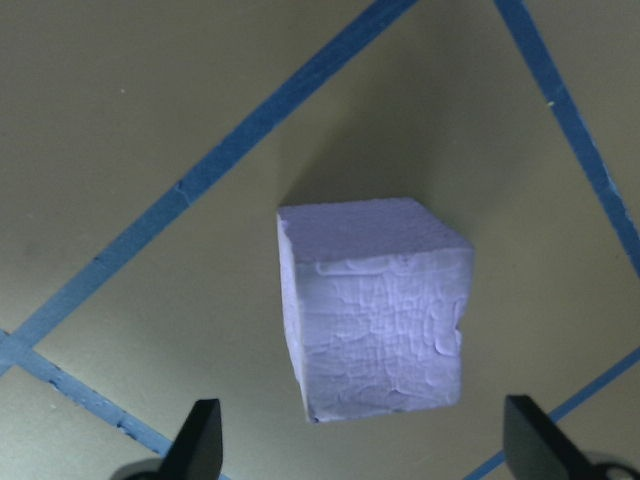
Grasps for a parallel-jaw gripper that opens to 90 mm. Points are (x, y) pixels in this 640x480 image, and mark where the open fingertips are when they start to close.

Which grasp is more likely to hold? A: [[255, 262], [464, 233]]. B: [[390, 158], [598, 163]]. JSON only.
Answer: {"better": "A", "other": "misses"}

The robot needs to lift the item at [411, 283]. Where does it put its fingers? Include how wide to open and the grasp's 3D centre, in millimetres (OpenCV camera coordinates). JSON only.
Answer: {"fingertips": [[248, 347], [463, 335]], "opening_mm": 89, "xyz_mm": [14, 42, 185]}

